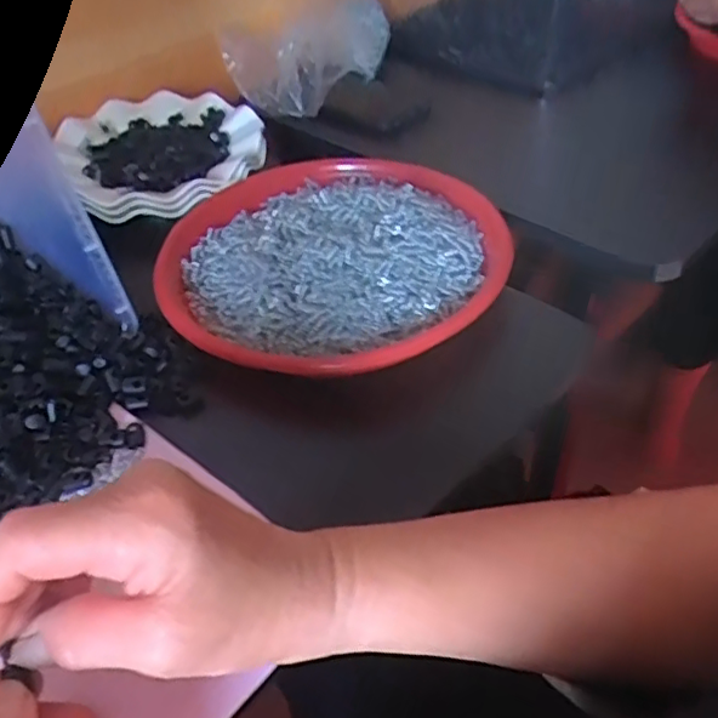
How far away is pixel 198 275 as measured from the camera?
0.486m

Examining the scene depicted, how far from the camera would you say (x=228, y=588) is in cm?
23.8

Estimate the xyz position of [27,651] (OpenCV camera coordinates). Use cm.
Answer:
(-12.1, 10.7, 25.2)

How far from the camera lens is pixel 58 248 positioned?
1.421 feet

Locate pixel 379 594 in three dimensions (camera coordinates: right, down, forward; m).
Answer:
(0.008, 0.092, 0.271)

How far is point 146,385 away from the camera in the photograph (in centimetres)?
41.3

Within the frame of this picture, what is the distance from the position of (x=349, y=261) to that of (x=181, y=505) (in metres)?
0.252

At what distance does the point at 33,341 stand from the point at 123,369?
0.182ft

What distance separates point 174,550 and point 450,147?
68.8cm

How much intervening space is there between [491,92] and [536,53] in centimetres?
6.2

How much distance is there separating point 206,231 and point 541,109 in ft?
1.189

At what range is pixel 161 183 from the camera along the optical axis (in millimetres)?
555

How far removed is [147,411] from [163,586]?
0.654 feet

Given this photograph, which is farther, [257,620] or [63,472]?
[63,472]

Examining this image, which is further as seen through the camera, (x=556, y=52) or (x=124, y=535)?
(x=556, y=52)

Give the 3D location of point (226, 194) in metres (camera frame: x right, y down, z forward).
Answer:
(-0.106, -0.132, 0.554)

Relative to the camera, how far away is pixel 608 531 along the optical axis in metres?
0.307

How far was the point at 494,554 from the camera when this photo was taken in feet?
0.960

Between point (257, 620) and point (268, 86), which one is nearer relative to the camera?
point (257, 620)

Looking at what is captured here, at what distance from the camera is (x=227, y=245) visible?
1.647 ft

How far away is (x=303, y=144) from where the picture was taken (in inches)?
26.51

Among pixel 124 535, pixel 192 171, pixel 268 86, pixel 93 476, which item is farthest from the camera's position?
pixel 268 86

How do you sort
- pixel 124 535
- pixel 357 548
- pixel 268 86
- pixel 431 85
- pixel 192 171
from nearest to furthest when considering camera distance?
1. pixel 124 535
2. pixel 357 548
3. pixel 192 171
4. pixel 268 86
5. pixel 431 85
